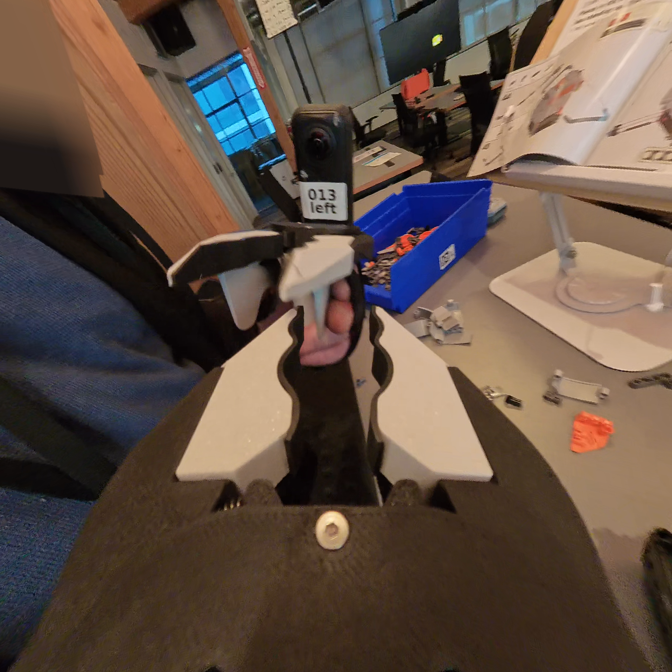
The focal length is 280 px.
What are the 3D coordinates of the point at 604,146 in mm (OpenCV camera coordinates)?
(249, -175, 261)

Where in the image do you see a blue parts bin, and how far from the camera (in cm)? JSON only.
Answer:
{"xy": [429, 240], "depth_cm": 44.8}

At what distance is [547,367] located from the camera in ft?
1.088

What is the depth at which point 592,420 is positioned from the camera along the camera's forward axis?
0.879 feet

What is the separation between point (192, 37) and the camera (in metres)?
4.435

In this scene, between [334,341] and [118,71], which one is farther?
[118,71]

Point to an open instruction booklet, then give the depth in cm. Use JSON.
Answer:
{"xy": [567, 105], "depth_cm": 27.8}

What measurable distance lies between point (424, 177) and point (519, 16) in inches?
266.64

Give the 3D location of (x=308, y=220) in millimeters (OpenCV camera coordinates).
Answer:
(-24, -103, 252)

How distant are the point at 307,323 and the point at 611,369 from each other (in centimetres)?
33.5

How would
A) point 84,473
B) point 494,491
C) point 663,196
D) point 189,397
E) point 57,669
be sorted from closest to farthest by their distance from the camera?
point 57,669, point 494,491, point 189,397, point 84,473, point 663,196

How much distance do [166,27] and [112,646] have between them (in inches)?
261.28

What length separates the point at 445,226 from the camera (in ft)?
1.515

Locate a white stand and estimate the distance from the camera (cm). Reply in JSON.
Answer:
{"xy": [589, 309], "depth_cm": 35.7}

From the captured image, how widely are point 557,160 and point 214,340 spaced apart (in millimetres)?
431

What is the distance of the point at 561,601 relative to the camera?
0.138ft

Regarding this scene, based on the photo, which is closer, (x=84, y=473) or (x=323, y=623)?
(x=323, y=623)

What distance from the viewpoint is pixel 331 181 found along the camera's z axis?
225 mm

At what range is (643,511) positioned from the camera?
0.221 m

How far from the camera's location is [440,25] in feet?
15.214
